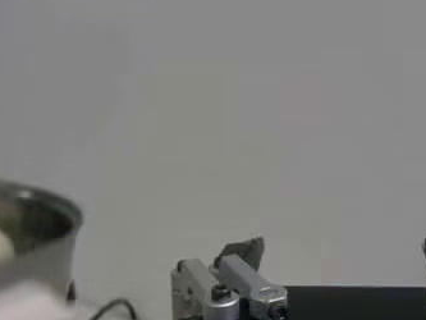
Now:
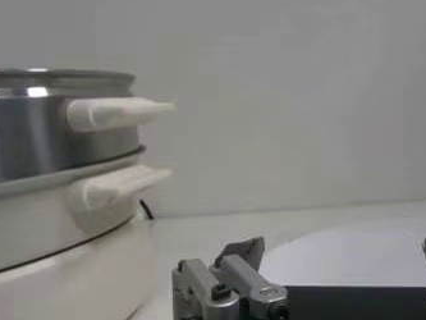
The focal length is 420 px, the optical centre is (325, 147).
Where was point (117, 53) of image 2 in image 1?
[151, 132]
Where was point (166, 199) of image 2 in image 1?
[156, 307]
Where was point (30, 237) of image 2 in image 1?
out of view
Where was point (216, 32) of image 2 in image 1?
[257, 141]
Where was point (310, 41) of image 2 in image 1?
[361, 184]
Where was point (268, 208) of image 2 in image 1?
out of view
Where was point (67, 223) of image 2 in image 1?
out of view
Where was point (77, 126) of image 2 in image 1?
out of view
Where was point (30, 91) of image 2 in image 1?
out of view
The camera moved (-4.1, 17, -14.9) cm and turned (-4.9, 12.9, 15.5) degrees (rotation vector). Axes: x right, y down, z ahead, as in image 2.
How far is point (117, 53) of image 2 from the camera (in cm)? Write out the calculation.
In image 1: (151, 132)
Lens distortion: small
With the camera's turn undone = (151, 132) rotated by (4.9, -12.9, -15.5) degrees = (25, 159)
Shift in y = 159 - 53 = 106 px
Pixels from centre = 159 - 147 = 12 px
Depth = (focal length × move down - pixels from centre × move ahead) / shift = (420 × 17 - 12 × (-14.9)) / 106 = (7140 - (-178.8)) / 106 = 7318.8 / 106 = 69.0 cm
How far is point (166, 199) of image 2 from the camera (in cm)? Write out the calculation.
In image 1: (156, 307)
Lens distortion: small
With the camera's turn undone = (156, 307) rotated by (4.9, -12.9, -15.5) degrees = (94, 338)
Shift in y = 338 - 199 = 139 px
Pixels from centre = 338 - 147 = 191 px
Depth = (focal length × move down - pixels from centre × move ahead) / shift = (420 × 17 - 191 × (-14.9)) / 139 = (7140 - (-2845.9)) / 139 = 9985.9 / 139 = 71.8 cm
